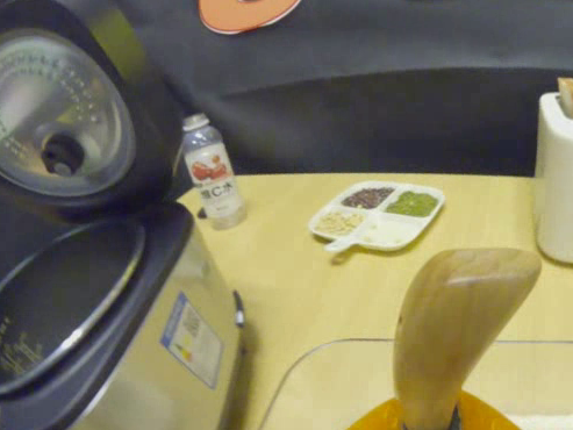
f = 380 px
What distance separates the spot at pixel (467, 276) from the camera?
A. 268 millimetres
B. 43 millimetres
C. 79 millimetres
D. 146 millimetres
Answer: C. 79 millimetres
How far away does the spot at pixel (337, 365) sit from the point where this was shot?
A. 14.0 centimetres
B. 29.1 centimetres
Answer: B. 29.1 centimetres
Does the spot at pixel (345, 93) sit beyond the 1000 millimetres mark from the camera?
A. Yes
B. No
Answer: B. No
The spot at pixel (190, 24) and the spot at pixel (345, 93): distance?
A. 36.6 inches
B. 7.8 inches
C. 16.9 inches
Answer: C. 16.9 inches
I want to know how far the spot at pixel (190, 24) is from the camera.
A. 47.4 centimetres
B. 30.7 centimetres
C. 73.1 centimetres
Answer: C. 73.1 centimetres
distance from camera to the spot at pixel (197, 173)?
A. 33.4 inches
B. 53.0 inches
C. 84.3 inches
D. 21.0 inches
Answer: D. 21.0 inches
